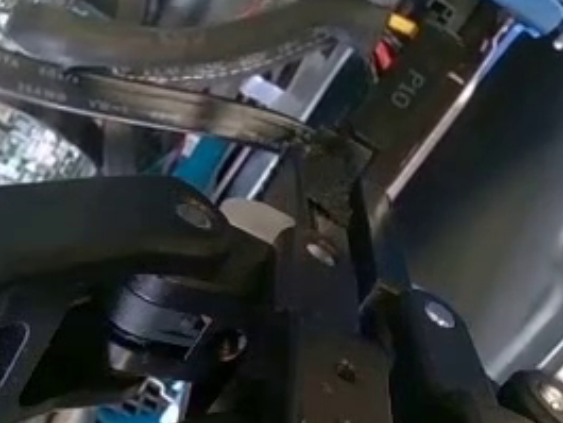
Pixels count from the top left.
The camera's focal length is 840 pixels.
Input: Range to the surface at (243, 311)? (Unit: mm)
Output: Roughly 108 millimetres.
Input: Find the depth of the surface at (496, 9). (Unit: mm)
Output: About 151 millimetres.
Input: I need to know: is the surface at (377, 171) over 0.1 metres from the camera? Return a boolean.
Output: True
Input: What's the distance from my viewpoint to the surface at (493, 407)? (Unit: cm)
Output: Its depth is about 9.8 centimetres.
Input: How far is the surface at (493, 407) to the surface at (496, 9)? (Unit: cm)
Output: 8.0 centimetres
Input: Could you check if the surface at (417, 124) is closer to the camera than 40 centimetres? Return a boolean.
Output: True
